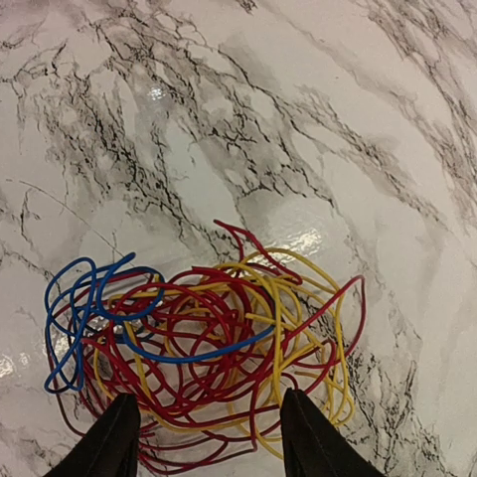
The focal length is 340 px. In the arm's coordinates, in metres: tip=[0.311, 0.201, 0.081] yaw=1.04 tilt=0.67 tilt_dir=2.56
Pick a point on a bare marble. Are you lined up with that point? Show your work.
Bare marble: at (359, 131)
Going straight down, the gripper lands at: (205, 373)
Error right in the picture ~ 0.097 m
Error up in the picture ~ 0.135 m
Picture right, in the arm's axes = (cos(yaw), sin(yaw)) = (cos(1.04), sin(1.04)) = (0.506, 0.862)
Picture up, in the arm's axes = (-sin(yaw), cos(yaw)) = (-0.862, 0.506)
Move = error right * picture right + error up * picture up = 0.097 * (0.506, 0.862) + 0.135 * (-0.862, 0.506) = (-0.067, 0.152) m
New position = tip + move = (0.311, 0.201) + (-0.067, 0.152) = (0.244, 0.353) m
Length of the move = sqrt((-0.067)**2 + 0.152**2) = 0.166 m
Lined up (within 0.02 m)? 0.166 >= 0.02, so no
